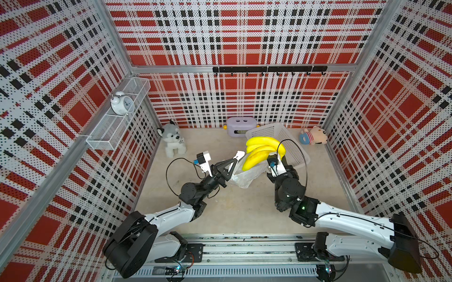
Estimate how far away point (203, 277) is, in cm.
70.5
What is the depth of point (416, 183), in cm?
64.0
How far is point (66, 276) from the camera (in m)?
0.574
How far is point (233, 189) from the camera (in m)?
0.951
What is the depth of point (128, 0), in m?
0.709
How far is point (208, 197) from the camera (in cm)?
69.5
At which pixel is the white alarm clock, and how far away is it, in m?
(122, 104), 0.707 m
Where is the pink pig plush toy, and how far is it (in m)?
(317, 135), 1.105 m
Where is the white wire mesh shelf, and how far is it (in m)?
(108, 132), 0.707 m
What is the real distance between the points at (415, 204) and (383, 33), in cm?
74.0
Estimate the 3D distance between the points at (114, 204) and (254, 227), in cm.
66.5
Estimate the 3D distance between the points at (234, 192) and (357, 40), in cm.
97.5
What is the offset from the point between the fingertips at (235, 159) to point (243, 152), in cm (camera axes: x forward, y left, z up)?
-0.9, -2.7, 2.7
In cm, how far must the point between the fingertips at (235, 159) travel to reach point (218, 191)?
15.1
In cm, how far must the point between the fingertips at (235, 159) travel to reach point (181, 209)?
25.5
